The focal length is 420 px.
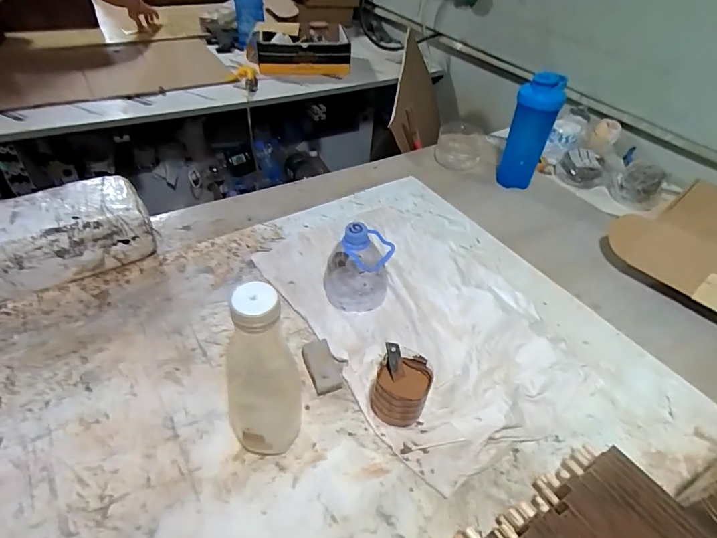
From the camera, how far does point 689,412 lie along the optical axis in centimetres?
54.7

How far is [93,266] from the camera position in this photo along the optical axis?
657 millimetres

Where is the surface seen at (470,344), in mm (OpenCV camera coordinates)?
(156, 106, 586)

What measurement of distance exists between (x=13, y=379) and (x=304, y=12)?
2127 mm

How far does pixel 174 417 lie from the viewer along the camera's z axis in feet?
1.64

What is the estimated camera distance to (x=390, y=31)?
1.76 metres

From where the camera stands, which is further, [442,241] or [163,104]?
[163,104]

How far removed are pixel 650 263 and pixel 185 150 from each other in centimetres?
167.2

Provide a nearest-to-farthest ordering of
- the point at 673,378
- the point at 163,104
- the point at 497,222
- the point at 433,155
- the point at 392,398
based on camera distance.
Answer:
the point at 392,398 < the point at 673,378 < the point at 497,222 < the point at 433,155 < the point at 163,104

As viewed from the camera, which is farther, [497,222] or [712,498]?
[497,222]

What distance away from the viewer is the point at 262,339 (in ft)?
1.25

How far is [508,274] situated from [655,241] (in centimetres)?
23.3

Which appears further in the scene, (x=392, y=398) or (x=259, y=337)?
(x=392, y=398)

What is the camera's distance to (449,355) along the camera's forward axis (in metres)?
0.58

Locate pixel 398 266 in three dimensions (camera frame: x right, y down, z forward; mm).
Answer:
(69, -4, 719)

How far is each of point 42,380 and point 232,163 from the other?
4.324 ft

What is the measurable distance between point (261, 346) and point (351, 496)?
0.20m

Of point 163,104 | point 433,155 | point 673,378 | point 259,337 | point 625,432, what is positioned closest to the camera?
point 259,337

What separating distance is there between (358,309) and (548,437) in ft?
0.99

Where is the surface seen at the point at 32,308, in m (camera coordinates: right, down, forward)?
(-0.471, 0.057, 0.609)

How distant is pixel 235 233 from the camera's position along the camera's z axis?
0.77 meters

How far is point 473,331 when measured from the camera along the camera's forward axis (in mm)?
602

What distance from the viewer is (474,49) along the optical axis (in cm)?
141.3
